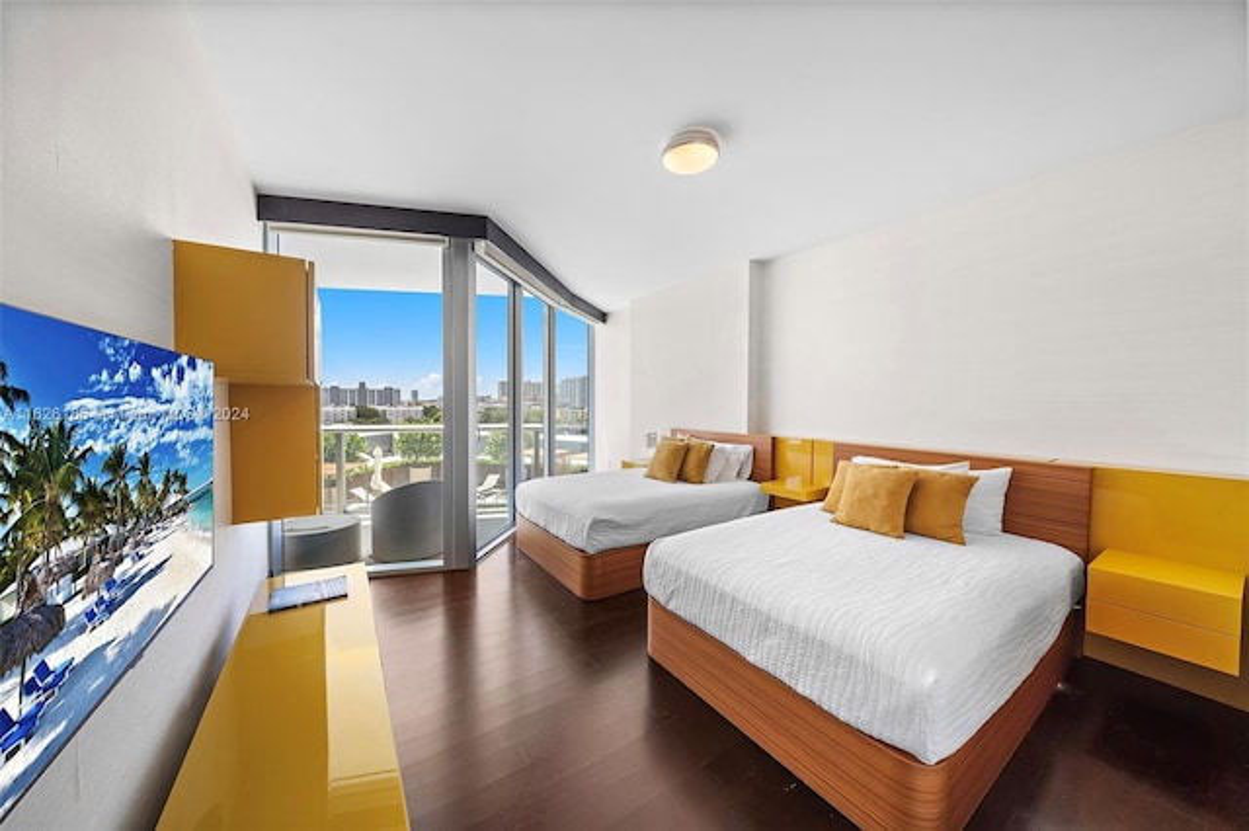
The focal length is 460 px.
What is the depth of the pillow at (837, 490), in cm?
290.0
